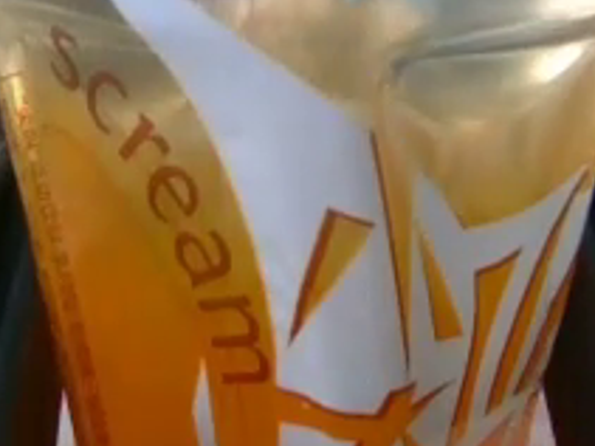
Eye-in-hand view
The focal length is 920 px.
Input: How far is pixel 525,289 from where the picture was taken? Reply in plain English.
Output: It's roughly 8.9 centimeters from the lens.
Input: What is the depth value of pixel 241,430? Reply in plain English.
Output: Around 8.6 centimeters.
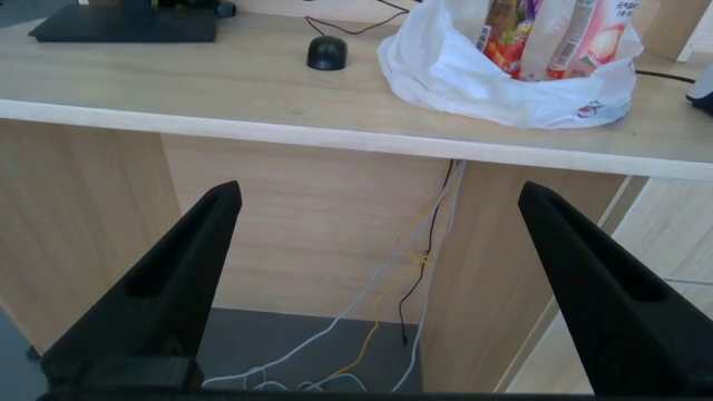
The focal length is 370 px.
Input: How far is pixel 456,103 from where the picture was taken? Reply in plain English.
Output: It's roughly 34.7 centimeters from the lens.
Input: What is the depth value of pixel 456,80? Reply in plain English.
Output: Around 30.5 centimeters.
